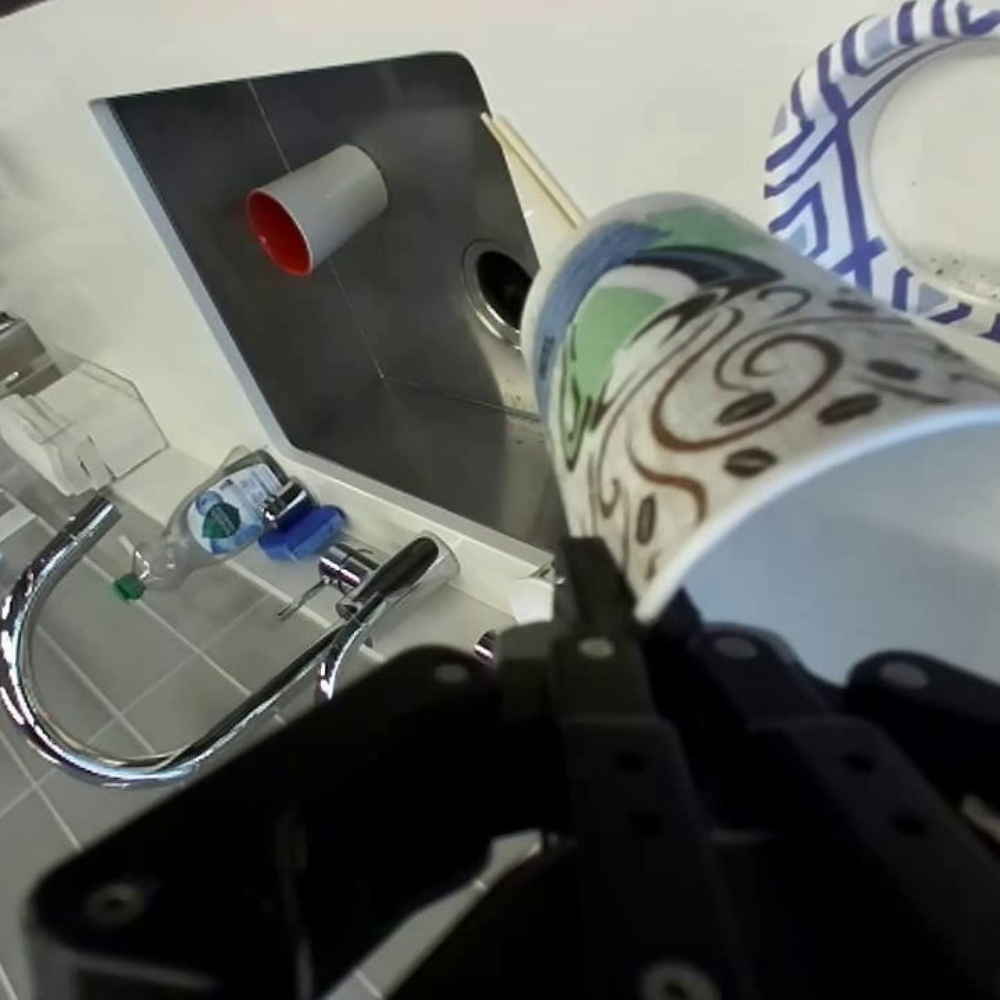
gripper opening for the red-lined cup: 8.3 centimetres
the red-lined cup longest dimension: 13.5 centimetres
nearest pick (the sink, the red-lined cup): the red-lined cup
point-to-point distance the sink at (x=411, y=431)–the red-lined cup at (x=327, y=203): 29.2 centimetres
